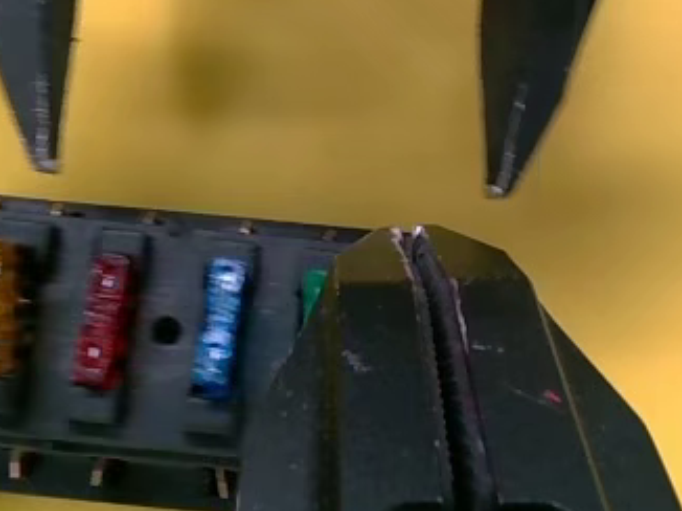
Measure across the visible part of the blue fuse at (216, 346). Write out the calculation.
Physical span ≈ 2.3 cm
Edges: (209, 400), (228, 257)
Span in pixels = √((228 - 209)² + (400 - 257)²) = 144 px
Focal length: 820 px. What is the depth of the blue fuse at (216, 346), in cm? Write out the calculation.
Depth = focal length · physical span / span in pixels = 820 · 2.3 / 144 = 13.1 cm
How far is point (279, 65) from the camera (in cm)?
16.8
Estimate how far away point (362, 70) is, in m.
0.167
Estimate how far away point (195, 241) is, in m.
0.138
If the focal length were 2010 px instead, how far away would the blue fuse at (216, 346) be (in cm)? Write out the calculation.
Depth = focal length · physical span / span in pixels = 2010 · 2.3 / 144 = 32.1 cm
